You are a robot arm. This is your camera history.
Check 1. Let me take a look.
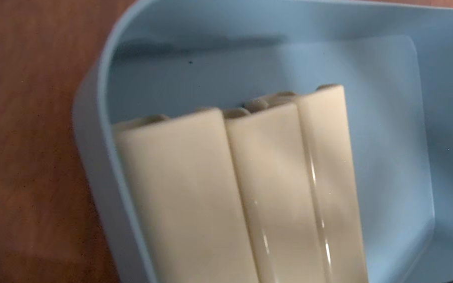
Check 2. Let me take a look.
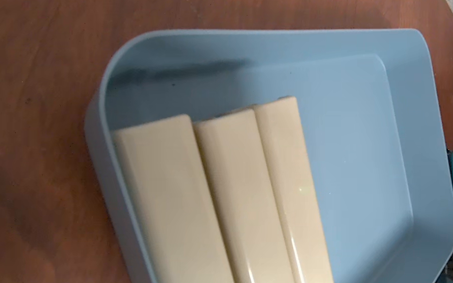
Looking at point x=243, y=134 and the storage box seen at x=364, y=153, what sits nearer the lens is point x=243, y=134.
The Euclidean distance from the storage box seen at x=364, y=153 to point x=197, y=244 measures 0.18 meters.
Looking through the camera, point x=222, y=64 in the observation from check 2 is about 0.18 meters away.
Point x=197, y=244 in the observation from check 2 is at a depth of 0.13 meters.
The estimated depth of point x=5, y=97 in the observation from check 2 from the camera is 0.14 meters.
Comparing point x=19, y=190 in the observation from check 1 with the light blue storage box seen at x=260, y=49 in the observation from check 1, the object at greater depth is the light blue storage box seen at x=260, y=49 in the observation from check 1.
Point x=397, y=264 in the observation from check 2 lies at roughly 0.25 meters from the camera.
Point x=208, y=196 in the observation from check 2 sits 0.13 meters from the camera.
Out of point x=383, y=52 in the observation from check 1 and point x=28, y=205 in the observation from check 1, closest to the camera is point x=28, y=205 in the observation from check 1.
